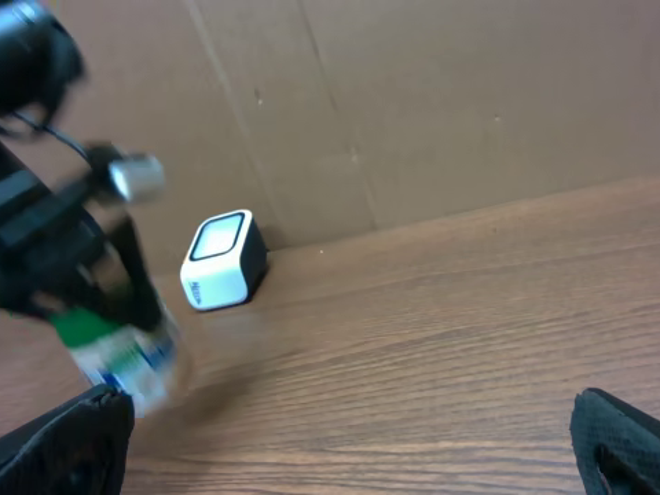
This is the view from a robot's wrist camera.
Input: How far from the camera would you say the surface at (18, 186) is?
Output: roughly 268 millimeters
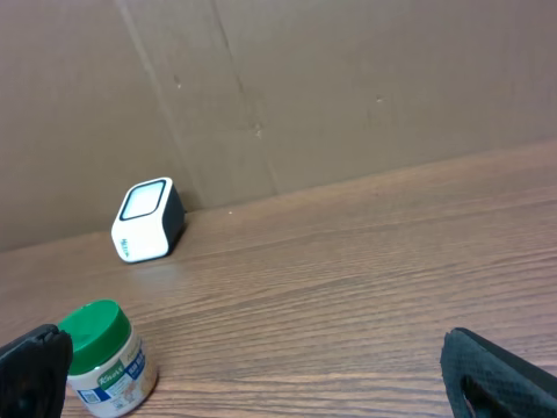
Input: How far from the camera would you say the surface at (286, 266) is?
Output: roughly 456 millimeters
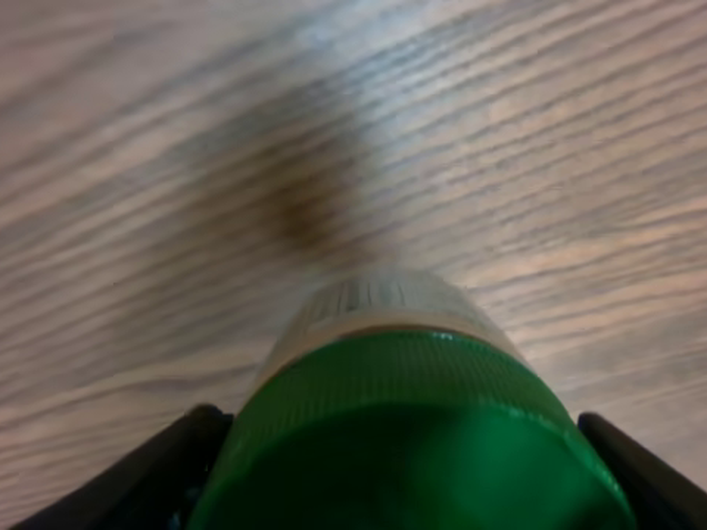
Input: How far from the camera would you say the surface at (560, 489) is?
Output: roughly 64 millimeters
